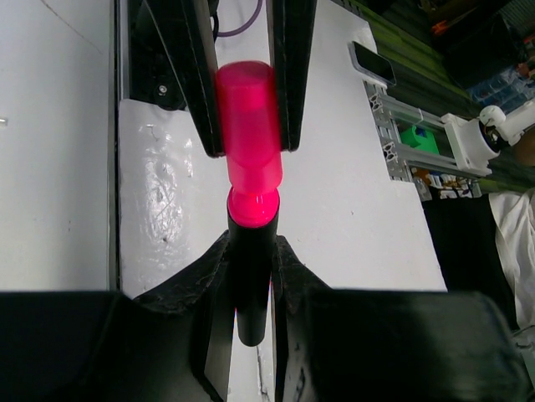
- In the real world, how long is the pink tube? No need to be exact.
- 47 mm
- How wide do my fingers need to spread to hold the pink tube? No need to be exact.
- 15 mm
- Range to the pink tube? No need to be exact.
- 76 mm
